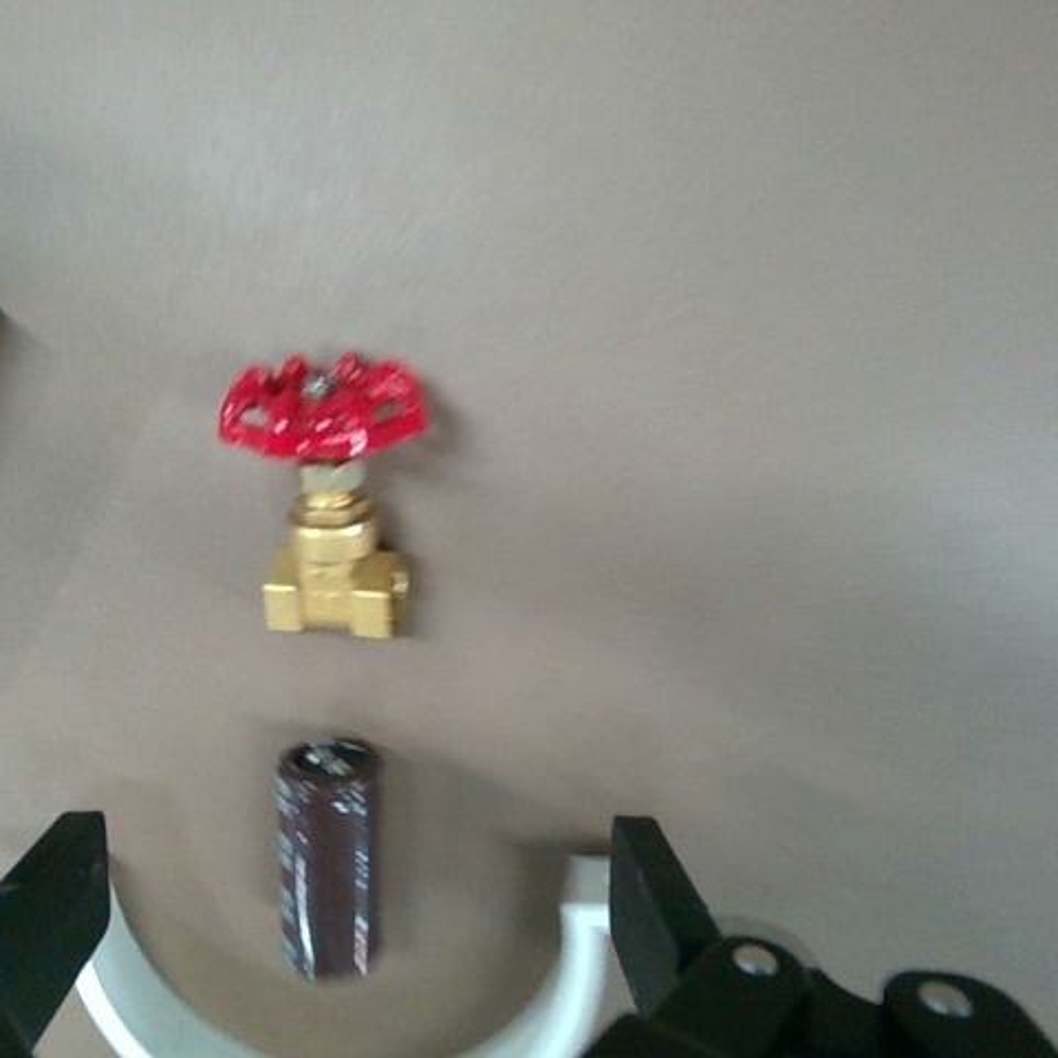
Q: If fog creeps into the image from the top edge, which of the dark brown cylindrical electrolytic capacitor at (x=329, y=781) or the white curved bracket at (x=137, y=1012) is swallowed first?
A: the dark brown cylindrical electrolytic capacitor
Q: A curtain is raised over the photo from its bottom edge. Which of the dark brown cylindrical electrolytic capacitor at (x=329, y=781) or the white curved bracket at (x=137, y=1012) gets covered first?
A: the white curved bracket
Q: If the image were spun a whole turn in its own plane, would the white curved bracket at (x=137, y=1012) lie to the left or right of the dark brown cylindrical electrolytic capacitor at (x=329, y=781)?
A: left
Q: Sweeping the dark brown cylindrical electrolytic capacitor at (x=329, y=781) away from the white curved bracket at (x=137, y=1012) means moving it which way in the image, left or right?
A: right
